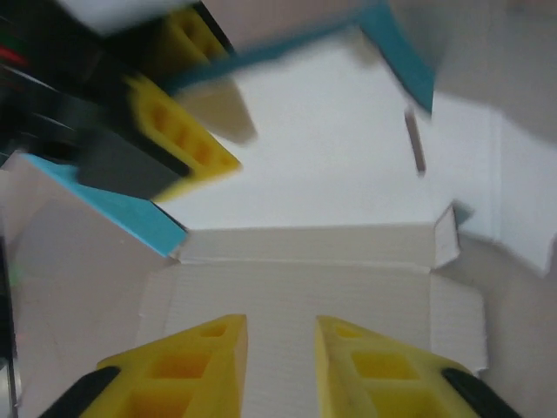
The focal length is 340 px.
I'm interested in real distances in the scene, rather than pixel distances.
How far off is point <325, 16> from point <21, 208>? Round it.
Around 46 centimeters.

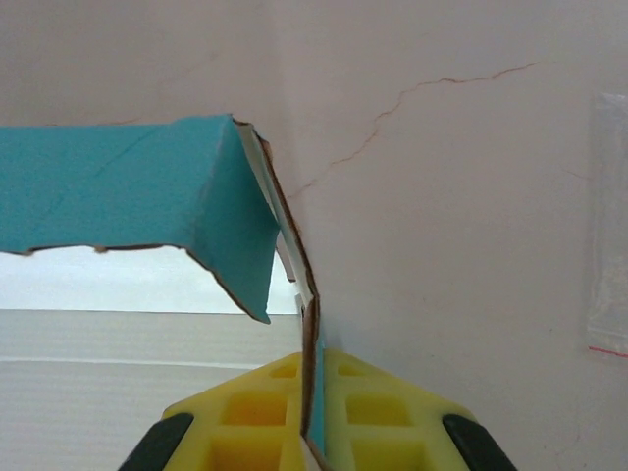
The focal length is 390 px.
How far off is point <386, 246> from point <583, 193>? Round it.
Around 9 centimeters.

